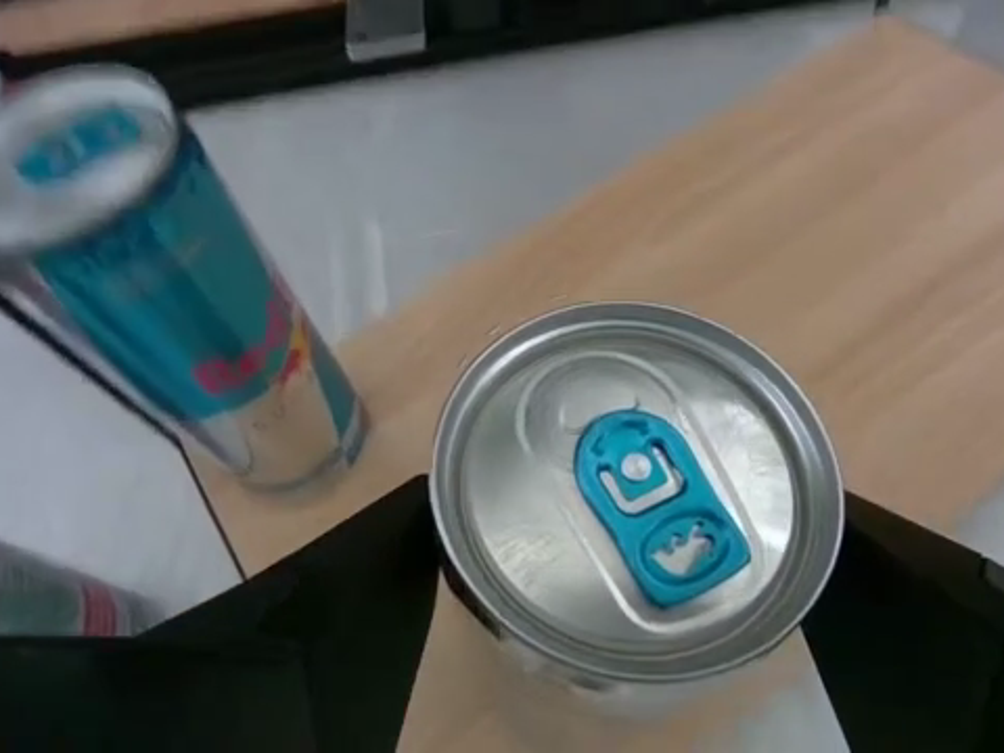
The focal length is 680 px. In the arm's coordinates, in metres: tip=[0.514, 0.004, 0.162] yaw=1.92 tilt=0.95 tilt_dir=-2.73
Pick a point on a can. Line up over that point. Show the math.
Can: at (639, 503)
Where the gripper would land: (601, 500)
Error right in the picture ≈ 0.005 m
Error up in the picture ≈ -0.010 m
Picture right, in the arm's axes = (cos(yaw), sin(yaw)) = (cos(1.92), sin(1.92)) = (-0.342, 0.940)
Picture up, in the arm's axes = (-sin(yaw), cos(yaw)) = (-0.940, -0.342)
Move = error right * picture right + error up * picture up = 0.005 * (-0.342, 0.940) + (-0.010) * (-0.940, -0.342) = (0.008, 0.008) m
New position = tip + move = (0.514, 0.004) + (0.008, 0.008) = (0.522, 0.012) m
Distance to move = sqrt(0.008^2 + 0.008^2) = 0.011 m
Lined up to begin with (within 0.02 m)? 0.011 < 0.02, so yes
